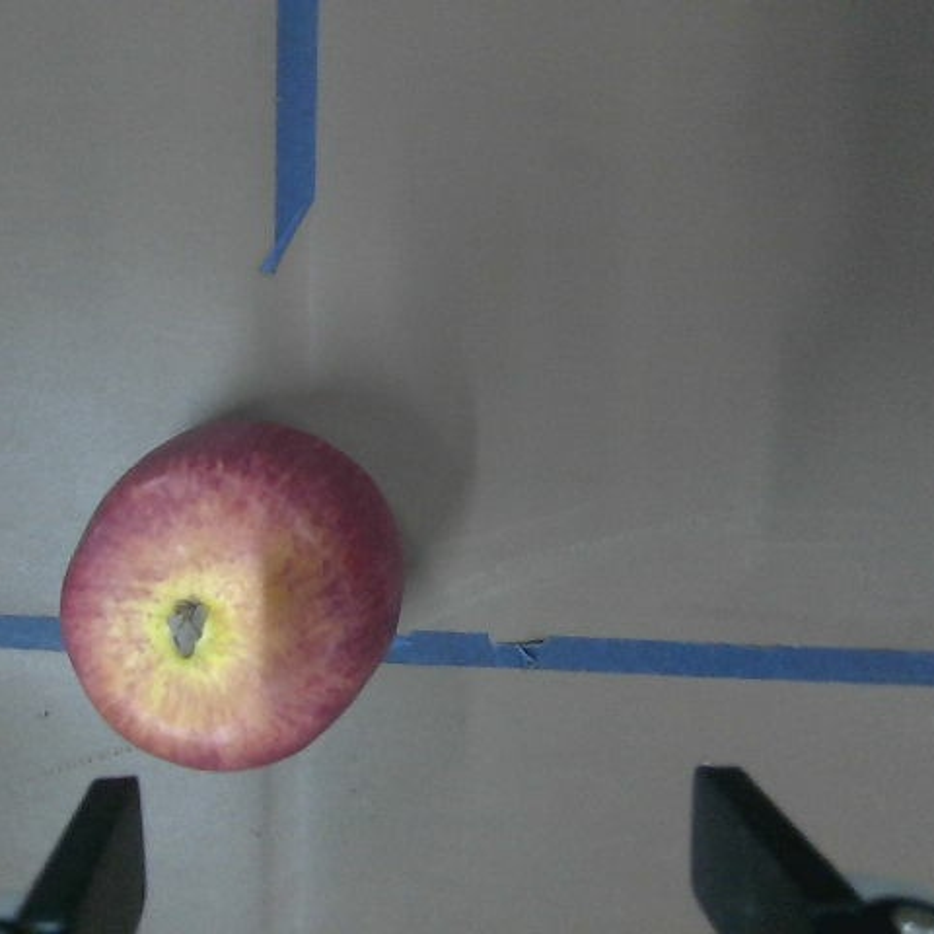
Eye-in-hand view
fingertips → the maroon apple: 0.049 m.
